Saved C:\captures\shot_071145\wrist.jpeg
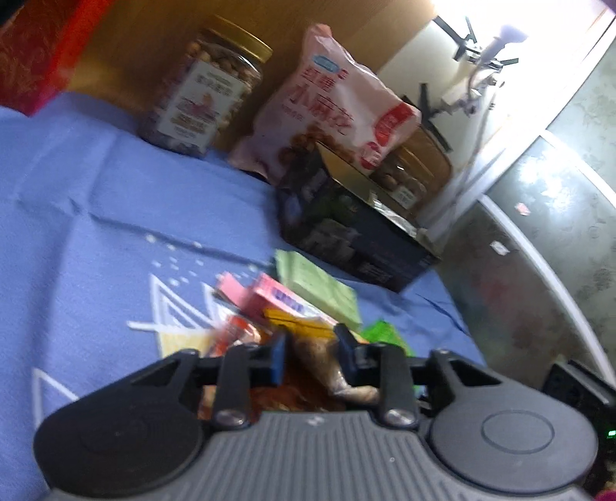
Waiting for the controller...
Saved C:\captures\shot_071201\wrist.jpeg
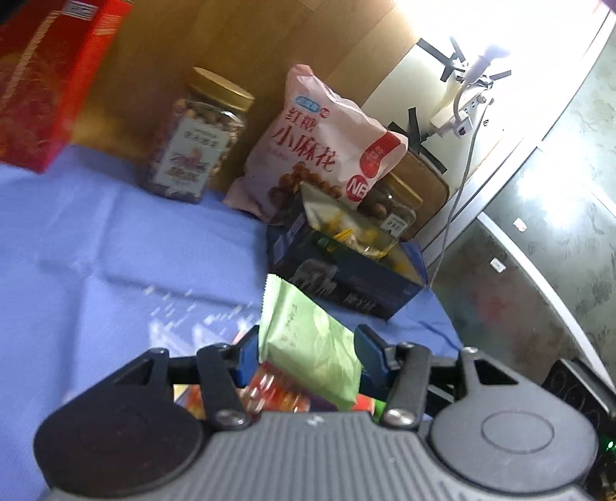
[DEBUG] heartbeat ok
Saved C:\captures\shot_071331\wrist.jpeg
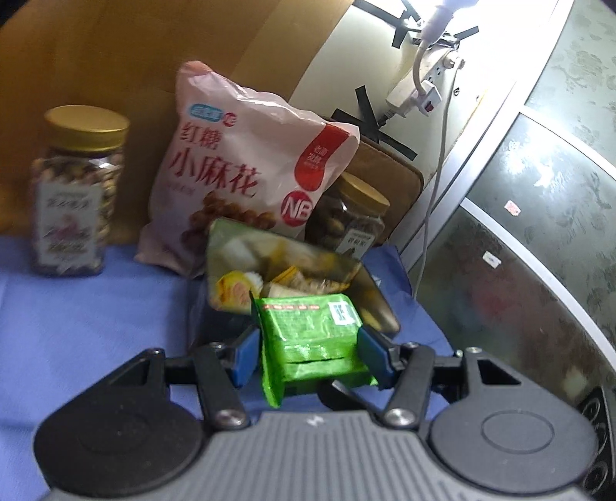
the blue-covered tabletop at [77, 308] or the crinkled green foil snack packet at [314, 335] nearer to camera crinkled green foil snack packet
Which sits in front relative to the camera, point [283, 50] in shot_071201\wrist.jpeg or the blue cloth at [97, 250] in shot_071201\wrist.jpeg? blue cloth at [97, 250] in shot_071201\wrist.jpeg
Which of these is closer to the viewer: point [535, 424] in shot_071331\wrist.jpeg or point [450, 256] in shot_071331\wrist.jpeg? point [535, 424] in shot_071331\wrist.jpeg
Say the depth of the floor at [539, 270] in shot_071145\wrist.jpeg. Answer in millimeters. 505
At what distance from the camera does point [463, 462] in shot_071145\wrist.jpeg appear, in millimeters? 41
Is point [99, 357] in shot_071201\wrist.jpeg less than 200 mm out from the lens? Yes
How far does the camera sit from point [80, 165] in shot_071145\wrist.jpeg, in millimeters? 146
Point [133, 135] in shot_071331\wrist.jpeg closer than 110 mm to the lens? No
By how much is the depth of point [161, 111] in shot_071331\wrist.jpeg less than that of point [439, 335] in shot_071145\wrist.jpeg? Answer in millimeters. 137
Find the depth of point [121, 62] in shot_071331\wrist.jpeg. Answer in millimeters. 184
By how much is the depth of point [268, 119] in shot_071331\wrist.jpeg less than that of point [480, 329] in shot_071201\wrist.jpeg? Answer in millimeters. 321
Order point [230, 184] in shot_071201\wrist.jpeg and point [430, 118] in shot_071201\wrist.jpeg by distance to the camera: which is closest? point [230, 184] in shot_071201\wrist.jpeg
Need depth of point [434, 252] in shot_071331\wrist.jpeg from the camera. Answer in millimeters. 601
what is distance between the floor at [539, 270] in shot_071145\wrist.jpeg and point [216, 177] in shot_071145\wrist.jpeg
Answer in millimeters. 666
